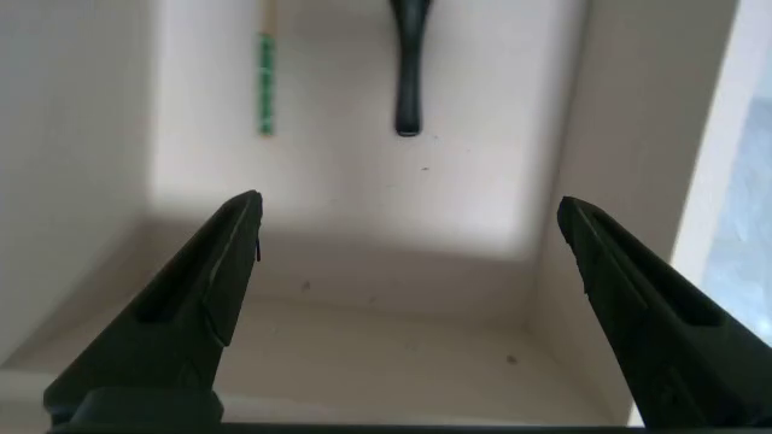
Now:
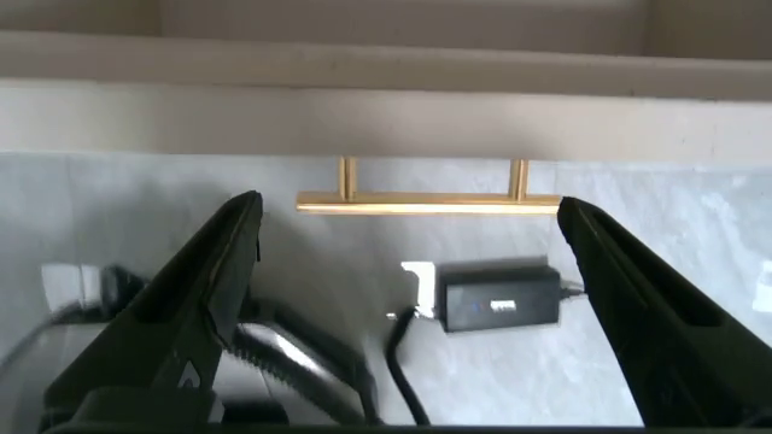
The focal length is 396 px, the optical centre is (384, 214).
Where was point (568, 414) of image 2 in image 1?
out of view
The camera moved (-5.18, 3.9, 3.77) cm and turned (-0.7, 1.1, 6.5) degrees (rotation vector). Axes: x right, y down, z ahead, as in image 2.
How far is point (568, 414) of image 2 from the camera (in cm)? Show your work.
Match in image 1: out of view, so can't triangulate
Depth ≈ 77.9 cm
